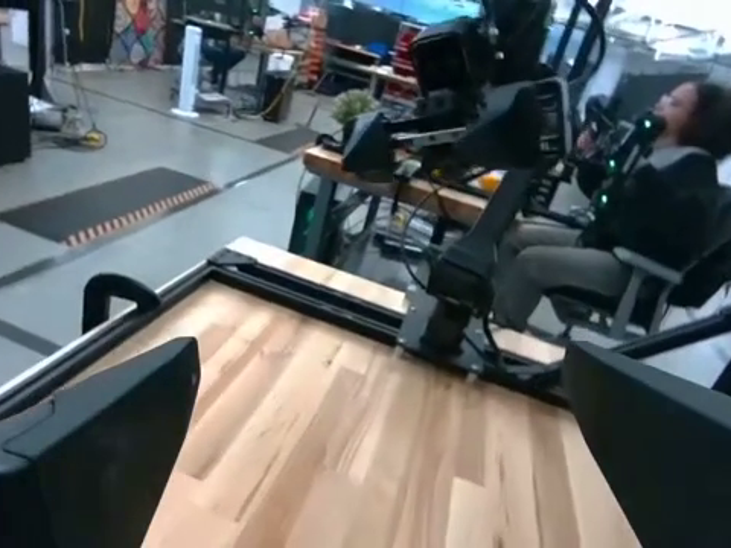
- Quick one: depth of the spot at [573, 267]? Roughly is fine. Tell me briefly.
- It's about 1.8 m away.
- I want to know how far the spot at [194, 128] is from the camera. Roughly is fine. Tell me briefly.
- Approximately 4.9 m.
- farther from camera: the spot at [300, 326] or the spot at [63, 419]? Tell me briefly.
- The spot at [300, 326], it's more distant.
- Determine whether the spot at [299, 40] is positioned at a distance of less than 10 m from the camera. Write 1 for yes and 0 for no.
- 1
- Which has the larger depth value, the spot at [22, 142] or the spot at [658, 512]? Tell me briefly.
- Farther: the spot at [22, 142]
